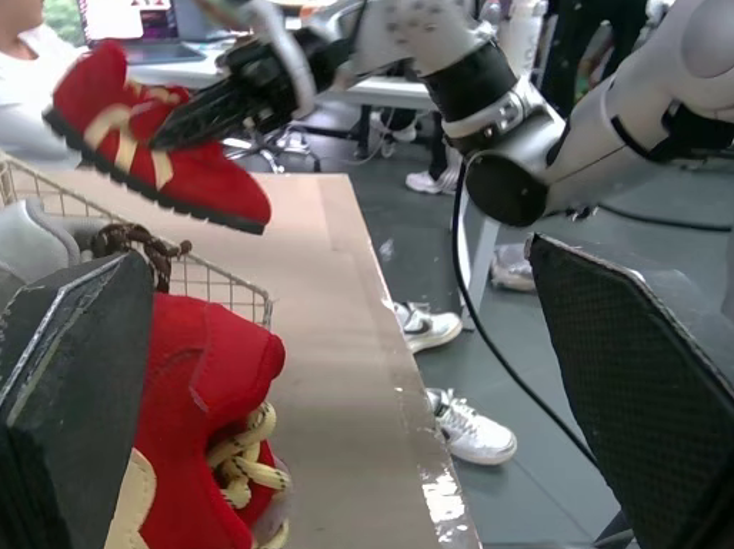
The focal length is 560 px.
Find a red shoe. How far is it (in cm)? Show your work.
Location: (103, 113)
Endpoints: (64, 77), (269, 216)
Span in pixels = √((269 − 64)² + (216 − 77)²) = 248 px
Physical span ≈ 14.7 cm
Distance = focal length × physical span ÷ span in pixels = 560 × 14.7 ÷ 248 = 33.2 cm
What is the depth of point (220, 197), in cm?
34.4
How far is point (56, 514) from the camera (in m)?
0.061
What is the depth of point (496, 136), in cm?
38.1
